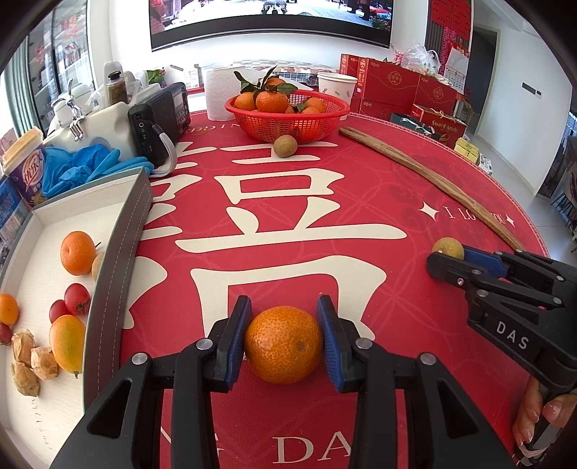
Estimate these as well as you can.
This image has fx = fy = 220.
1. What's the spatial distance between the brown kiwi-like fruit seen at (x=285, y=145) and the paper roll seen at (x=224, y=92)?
18.8 centimeters
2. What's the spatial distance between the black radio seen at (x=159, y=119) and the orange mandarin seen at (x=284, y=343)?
27.2 centimeters
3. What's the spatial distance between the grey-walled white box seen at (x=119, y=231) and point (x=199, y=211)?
7.5 centimeters
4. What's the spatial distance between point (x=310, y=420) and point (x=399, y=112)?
160.0 centimeters
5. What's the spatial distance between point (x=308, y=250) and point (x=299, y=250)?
0.6 centimeters
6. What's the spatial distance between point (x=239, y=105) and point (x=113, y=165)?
18.2 centimeters
